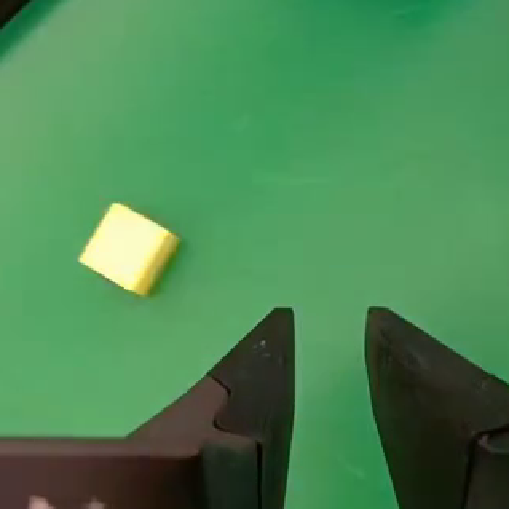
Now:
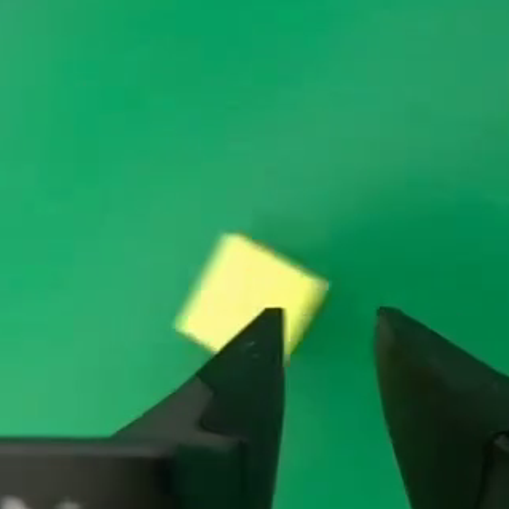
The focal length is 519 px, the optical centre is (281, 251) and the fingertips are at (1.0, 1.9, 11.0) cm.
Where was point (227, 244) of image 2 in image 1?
[112, 205]
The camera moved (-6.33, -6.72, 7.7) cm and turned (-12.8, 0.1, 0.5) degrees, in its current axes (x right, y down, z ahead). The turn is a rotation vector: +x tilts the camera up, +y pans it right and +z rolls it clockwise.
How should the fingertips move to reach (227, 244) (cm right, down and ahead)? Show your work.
Same point in image 1: (112, 205)
Lens distortion: small
Corrected for the turn = (112, 205) rotated by (12.8, -0.1, -0.5) degrees = (102, 85)
Shift in y = 85 − 244 = -159 px
Pixels from centre = 85 − 251 = -166 px
Depth = (focal length × move down − pixels from centre × move ahead) ÷ shift = (519 × (-6.72) − (-166) × 7.7) ÷ (-159) = (-3487.68 − (-1278.2)) ÷ (-159) = -2209.48 ÷ (-159) = 13.9 cm
Right of the camera = (x − centre x) × depth ÷ focal length = (227 − 281) × 13.9 ÷ 519 = -1.4 cm
Down from the camera = (y − centre y) × depth ÷ focal length = (244 − 251) × 13.9 ÷ 519 = -0.2 cm
From the fingertips = (right, down, depth) − fingertips = (-1.4, -0.2, 13.9) − (1.0, 1.9, 11.0) = (-2.4, -2.1, 2.9) cm
Between the fingers? no
